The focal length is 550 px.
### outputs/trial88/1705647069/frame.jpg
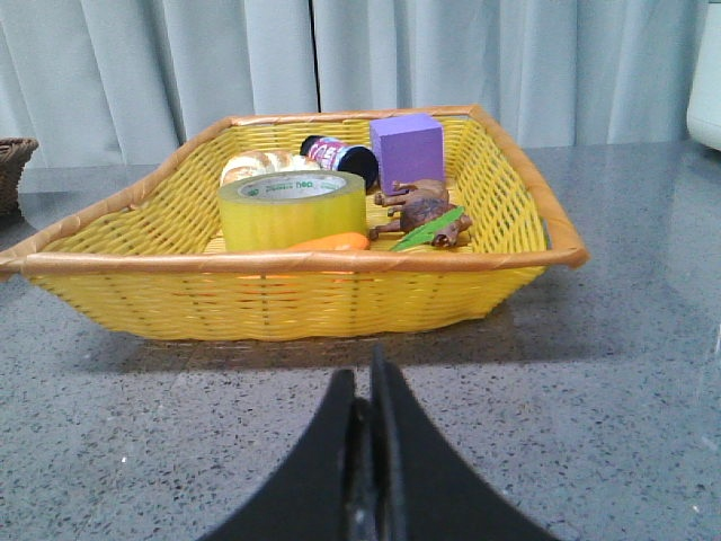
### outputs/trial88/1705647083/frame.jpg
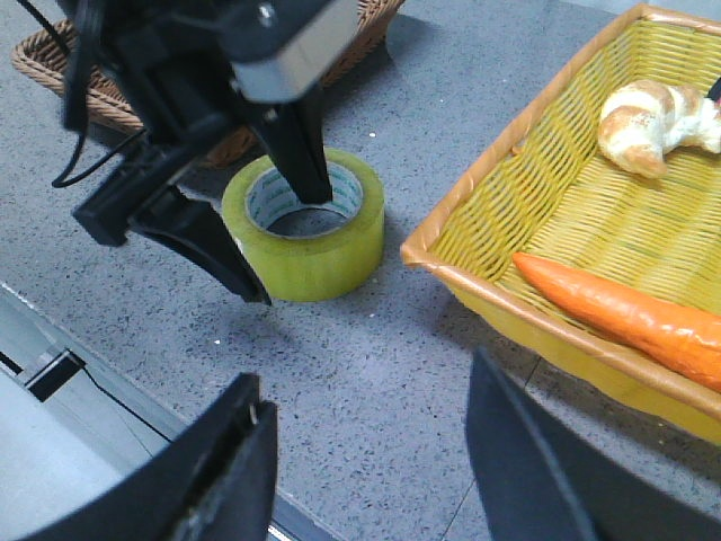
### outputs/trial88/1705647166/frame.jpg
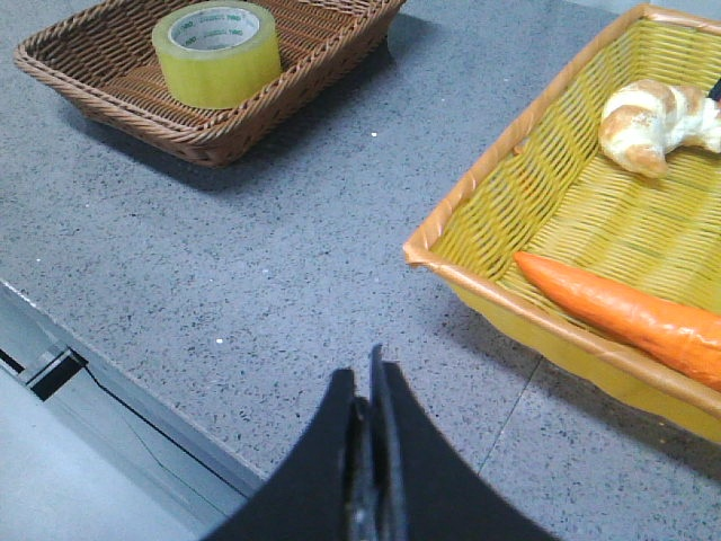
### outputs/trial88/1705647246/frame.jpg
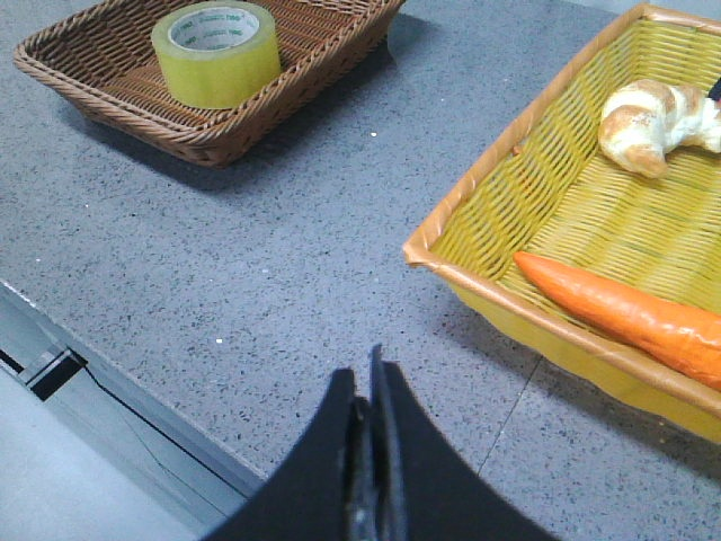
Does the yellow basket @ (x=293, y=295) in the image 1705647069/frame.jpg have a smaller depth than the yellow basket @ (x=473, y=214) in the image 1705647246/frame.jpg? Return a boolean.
true
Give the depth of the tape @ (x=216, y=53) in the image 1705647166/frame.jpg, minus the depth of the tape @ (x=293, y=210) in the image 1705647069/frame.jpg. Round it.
11 cm
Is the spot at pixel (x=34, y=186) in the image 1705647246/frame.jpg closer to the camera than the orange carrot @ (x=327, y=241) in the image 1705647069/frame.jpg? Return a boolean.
false
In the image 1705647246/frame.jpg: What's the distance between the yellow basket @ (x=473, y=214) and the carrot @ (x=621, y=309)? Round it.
10 cm
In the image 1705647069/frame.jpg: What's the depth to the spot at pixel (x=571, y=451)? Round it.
23 cm
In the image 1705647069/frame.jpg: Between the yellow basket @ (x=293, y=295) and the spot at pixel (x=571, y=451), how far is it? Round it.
15 cm
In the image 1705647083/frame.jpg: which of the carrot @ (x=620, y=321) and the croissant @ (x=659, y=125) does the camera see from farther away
the croissant
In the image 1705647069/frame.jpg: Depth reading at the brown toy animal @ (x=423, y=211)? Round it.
42 cm
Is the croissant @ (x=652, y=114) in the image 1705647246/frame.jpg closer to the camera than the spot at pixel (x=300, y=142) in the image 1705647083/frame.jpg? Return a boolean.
false
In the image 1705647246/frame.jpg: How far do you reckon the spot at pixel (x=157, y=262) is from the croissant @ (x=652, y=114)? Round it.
38 cm
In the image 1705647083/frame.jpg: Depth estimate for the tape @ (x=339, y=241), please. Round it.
35 cm
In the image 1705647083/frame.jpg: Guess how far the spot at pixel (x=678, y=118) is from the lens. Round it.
43 cm
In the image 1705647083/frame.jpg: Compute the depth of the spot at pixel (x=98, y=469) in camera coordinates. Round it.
114 cm
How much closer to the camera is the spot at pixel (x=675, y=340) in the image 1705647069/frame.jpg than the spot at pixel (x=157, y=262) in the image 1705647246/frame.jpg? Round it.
11 cm
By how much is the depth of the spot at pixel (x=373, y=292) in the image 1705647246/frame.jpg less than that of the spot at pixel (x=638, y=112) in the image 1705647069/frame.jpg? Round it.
33 cm
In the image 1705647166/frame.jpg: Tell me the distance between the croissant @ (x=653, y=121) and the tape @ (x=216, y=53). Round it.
35 cm
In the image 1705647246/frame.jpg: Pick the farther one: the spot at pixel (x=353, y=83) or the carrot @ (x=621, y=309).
the spot at pixel (x=353, y=83)
